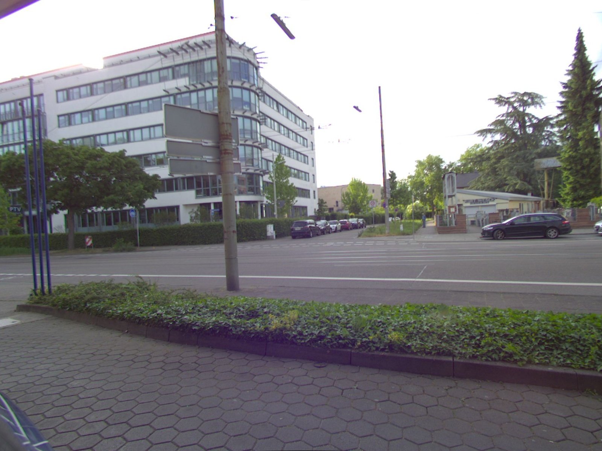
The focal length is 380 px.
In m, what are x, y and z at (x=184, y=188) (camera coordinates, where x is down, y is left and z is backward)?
(-4.11, 13.36, -43.23)

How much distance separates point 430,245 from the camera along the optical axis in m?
21.2

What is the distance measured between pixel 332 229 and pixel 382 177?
14.3 meters

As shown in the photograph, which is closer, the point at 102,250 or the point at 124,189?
the point at 124,189

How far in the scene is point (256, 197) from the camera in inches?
1676

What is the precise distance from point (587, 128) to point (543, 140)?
39.2 meters

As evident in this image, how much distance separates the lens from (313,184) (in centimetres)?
7313

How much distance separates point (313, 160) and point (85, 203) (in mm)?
48278

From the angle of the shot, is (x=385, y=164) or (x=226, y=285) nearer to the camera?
(x=226, y=285)

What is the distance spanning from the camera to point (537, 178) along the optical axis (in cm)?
6498

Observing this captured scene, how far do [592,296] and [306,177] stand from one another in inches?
2484

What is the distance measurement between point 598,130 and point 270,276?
1620 inches

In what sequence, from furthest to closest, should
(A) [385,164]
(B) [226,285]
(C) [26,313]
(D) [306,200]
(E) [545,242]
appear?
(D) [306,200]
(A) [385,164]
(E) [545,242]
(B) [226,285]
(C) [26,313]

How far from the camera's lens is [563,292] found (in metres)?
7.63

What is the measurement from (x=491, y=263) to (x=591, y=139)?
35.6 metres

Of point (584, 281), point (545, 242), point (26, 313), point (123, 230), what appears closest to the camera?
point (26, 313)

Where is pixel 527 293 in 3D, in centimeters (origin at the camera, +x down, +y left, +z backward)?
(131, -450, -738)

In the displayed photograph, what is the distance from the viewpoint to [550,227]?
2202cm

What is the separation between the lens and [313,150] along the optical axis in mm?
74222

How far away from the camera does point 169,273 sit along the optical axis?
48.3 feet

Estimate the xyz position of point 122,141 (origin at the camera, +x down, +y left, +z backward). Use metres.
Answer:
(-9.78, 21.38, -45.39)

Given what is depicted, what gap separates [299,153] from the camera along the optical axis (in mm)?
66140

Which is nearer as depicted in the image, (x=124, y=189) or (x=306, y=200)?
(x=124, y=189)
